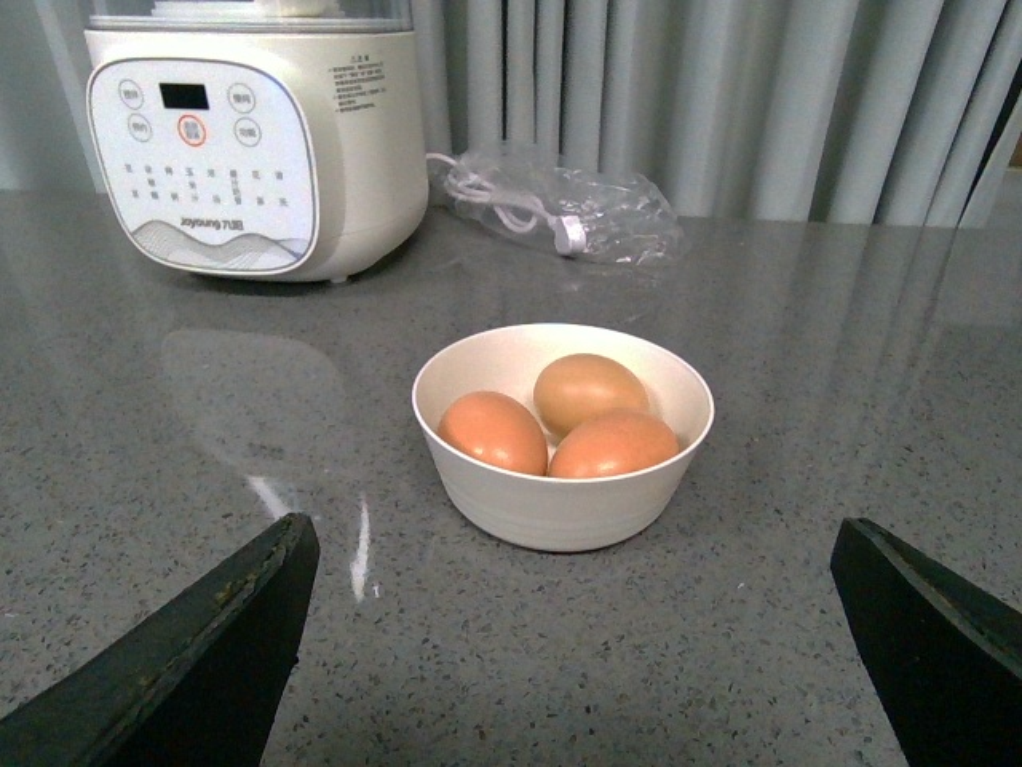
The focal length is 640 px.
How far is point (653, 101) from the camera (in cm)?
61.3
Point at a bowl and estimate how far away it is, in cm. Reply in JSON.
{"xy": [534, 512], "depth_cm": 21.8}
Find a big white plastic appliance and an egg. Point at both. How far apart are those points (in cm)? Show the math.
Big white plastic appliance: pixel (257, 123), depth: about 37.2 cm
Egg: pixel (484, 424), depth: about 24.1 cm
Difference in the image plane: about 22.0 cm
Depth difference = 37.2 - 24.1 = 13.1 cm
Straight-line distance = sqrt(difference in the image plane^2 + depth difference^2) = sqrt(22.0^2 + 13.1^2) = 25.6 cm
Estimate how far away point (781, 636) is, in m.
0.21
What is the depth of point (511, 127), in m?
0.61
